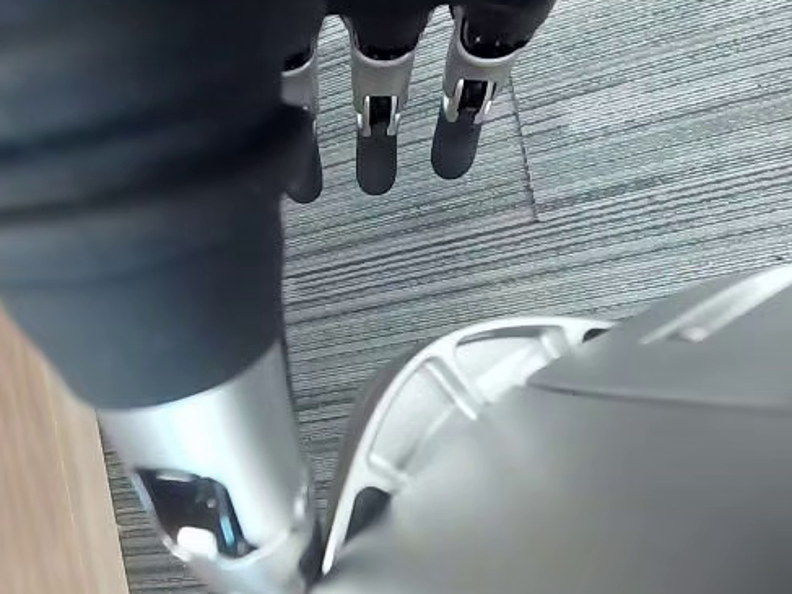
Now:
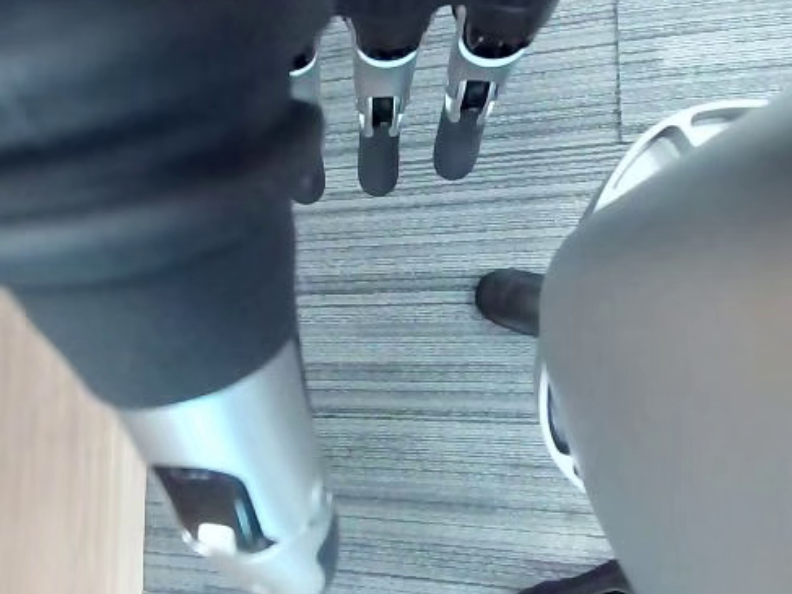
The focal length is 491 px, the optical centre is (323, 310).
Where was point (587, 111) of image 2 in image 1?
[498, 191]
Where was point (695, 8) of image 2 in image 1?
[594, 62]
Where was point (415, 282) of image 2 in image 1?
[358, 392]
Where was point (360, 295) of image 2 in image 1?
[306, 411]
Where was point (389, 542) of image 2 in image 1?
out of view
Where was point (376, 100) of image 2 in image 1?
on the gripper
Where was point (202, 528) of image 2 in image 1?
on the gripper
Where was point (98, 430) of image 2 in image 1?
out of view
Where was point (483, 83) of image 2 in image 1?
on the gripper
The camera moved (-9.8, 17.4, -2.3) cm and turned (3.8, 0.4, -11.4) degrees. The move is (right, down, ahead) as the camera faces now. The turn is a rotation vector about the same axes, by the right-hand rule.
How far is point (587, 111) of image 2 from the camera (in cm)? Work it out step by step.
Match in image 1: (498, 191)
Lens distortion: small
Corrected for the turn = (498, 191) rotated by (-3.8, -0.4, 11.4) degrees = (509, 261)
Shift in y = 261 − 111 = 150 px
Pixels from centre = 261 − 310 = -49 px
Depth = (focal length × move down − pixels from centre × move ahead) / shift = (491 × 17.4 − (-49) × (-2.3)) / 150 = (8543.4 − 112.7) / 150 = 8430.7 / 150 = 56.2 cm
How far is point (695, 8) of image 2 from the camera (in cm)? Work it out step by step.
Match in image 1: (594, 62)
Lens distortion: small
Corrected for the turn = (594, 62) rotated by (-3.8, -0.4, 11.4) degrees = (622, 158)
Shift in y = 158 − 8 = 150 px
Pixels from centre = 158 − 310 = -152 px
Depth = (focal length × move down − pixels from centre × move ahead) / shift = (491 × 17.4 − (-152) × (-2.3)) / 150 = (8543.4 − 349.6) / 150 = 8193.8 / 150 = 54.6 cm
